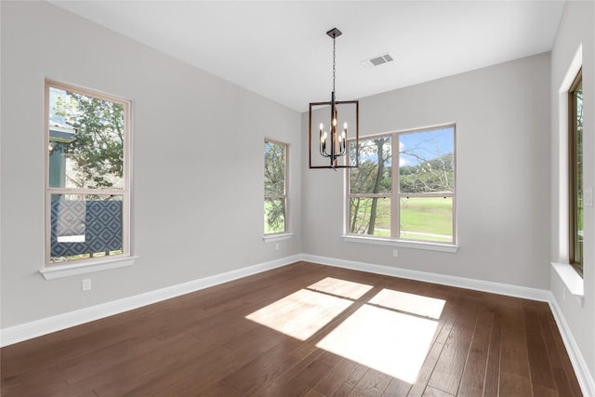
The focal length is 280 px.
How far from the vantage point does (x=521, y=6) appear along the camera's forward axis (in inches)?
104

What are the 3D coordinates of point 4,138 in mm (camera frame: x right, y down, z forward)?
(-2489, -513, 2391)

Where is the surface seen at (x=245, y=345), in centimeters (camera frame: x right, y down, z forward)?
(-44, 127, 243)

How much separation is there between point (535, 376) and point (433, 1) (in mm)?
3169

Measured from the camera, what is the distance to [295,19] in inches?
112

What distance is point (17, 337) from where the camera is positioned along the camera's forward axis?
2436 mm

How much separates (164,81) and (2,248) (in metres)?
2.37

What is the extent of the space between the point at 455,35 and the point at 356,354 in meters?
3.42

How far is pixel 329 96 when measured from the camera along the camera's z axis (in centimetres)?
499

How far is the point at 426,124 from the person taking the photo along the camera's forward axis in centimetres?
434

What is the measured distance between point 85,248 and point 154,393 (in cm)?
186

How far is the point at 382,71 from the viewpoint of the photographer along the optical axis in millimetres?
3969

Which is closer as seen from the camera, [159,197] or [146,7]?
[146,7]

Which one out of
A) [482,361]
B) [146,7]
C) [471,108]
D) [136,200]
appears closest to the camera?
[482,361]

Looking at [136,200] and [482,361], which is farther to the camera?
[136,200]

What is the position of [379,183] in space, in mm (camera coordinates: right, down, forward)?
(1447, -262, 4953)

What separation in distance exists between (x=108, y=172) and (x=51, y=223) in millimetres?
728

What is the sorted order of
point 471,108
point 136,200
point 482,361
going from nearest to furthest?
point 482,361, point 136,200, point 471,108

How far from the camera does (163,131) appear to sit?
11.5 feet

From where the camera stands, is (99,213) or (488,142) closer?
(99,213)

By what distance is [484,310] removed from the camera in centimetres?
319

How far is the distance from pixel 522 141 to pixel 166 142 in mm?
4520

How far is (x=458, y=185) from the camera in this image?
160 inches
